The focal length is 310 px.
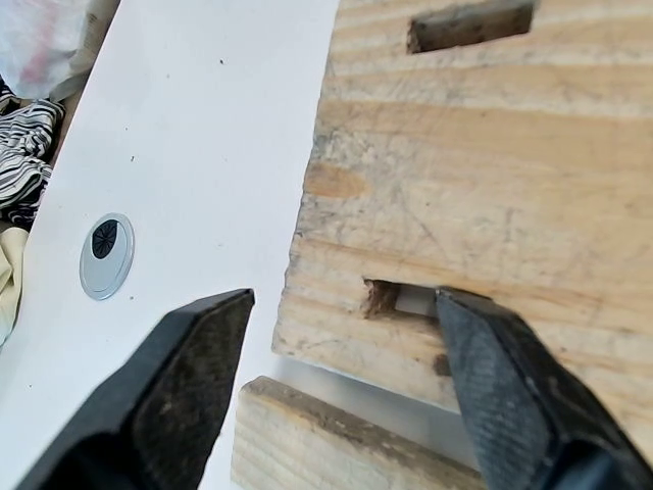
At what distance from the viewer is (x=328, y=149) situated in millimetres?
116

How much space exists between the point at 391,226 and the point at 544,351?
0.056 m

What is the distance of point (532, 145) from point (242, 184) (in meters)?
0.148

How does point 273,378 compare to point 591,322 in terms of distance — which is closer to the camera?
point 591,322

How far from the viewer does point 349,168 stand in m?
0.111

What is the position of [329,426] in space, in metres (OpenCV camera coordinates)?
(-0.002, 0.056, 0.109)

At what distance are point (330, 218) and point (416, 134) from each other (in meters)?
0.040

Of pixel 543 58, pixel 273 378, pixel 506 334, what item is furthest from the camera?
pixel 273 378

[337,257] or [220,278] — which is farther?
[220,278]

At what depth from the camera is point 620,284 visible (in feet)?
0.252

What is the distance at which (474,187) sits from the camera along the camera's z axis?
93 mm

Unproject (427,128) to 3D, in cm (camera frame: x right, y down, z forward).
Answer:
(3.0, -4.6, 10.1)

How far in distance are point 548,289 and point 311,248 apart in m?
0.074

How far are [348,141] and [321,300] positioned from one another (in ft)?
0.193

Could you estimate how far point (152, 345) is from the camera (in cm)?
6.2

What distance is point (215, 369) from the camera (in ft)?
0.245

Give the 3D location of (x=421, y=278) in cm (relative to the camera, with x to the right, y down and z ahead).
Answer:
(2.7, 0.3, 9.6)

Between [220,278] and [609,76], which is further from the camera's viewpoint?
[220,278]

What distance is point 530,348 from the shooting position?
6.1 cm

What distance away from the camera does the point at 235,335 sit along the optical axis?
8.5 cm

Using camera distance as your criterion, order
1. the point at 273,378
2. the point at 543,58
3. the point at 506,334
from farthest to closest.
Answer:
1. the point at 273,378
2. the point at 543,58
3. the point at 506,334

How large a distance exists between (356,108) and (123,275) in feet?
0.689

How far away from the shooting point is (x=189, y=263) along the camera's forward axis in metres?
0.195
